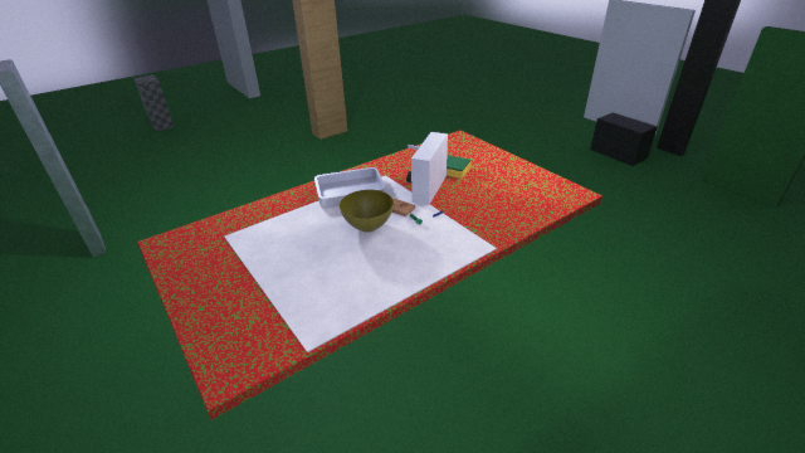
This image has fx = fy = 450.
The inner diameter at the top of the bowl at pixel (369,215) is 12.8 cm.
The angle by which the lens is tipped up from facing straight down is 55°.
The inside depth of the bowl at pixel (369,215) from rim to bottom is 6.2 cm.
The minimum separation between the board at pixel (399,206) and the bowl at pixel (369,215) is 3.8 cm.
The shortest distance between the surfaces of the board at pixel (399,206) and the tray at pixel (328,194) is 3.4 cm.
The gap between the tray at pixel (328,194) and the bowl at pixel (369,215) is 5.9 cm.
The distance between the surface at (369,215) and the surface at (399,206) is 8.5 cm.
